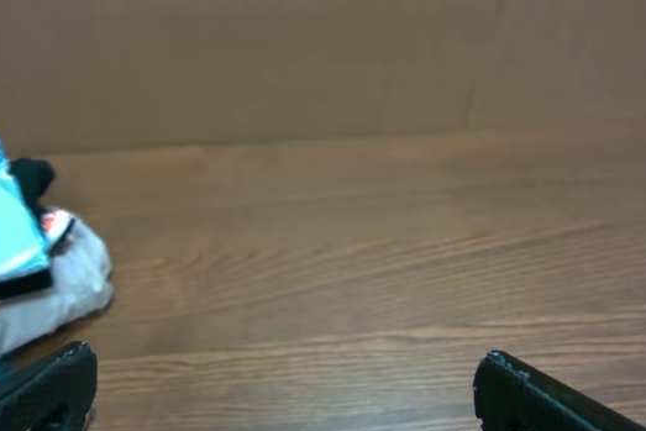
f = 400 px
[request] What's the approach distance from the fingertips to the black garment at (31, 171)?
[reply] Approximately 29.6 centimetres
[request] Left of the end effector or right of it, where's the black garment at (31, 171)?
[reply] Left
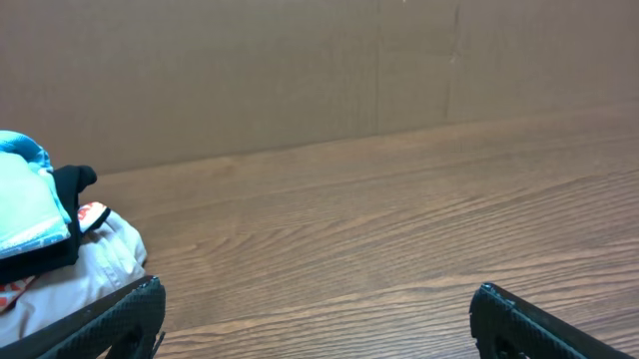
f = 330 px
[request] What's the approach distance from the fingertips to the black garment at (34, 262)?
[reply] Approximately 11.0 centimetres
[request] Left of the end effector or right of it, where's the black garment at (34, 262)?
[reply] Left
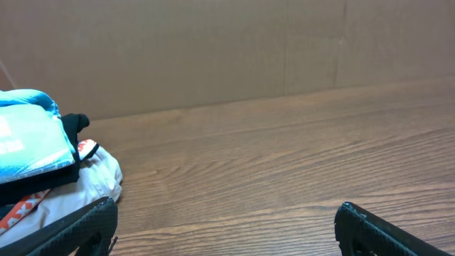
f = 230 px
[request] What's the approach distance from the fingertips to the black garment at (15, 189)?
[reply] Approximately 11.0 centimetres
[request] Left of the end effector or right of it, where's the black garment at (15, 189)?
[reply] Left
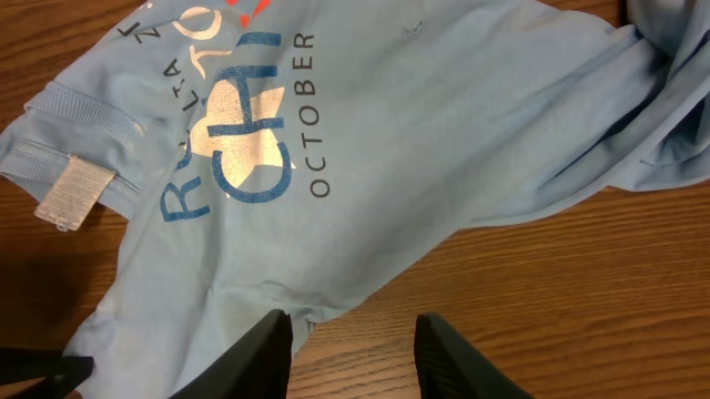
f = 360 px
[request] What's the approach distance from the fingertips to the small white label?
[reply] Approximately 17.3 centimetres
[request] Left of the end effector or right of it, where's the T-shirt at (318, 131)?
[reply] Left
